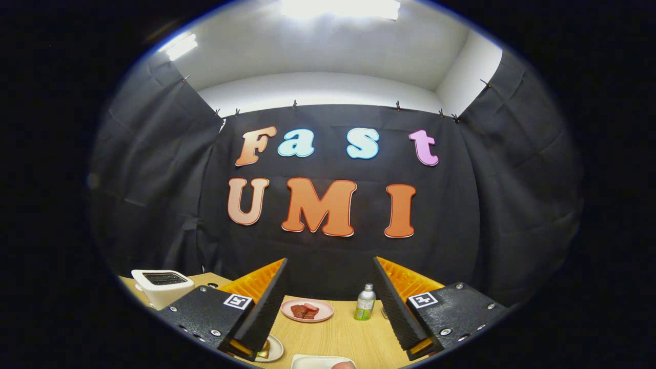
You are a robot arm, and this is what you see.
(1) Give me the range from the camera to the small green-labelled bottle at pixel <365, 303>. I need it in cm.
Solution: About 41 cm
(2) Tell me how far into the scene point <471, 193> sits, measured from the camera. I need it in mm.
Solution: About 765 mm
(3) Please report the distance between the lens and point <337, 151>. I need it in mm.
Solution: About 937 mm
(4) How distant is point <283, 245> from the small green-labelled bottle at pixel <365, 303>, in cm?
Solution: About 52 cm
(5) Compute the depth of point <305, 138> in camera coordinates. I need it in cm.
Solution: About 99 cm
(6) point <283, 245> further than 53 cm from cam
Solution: Yep
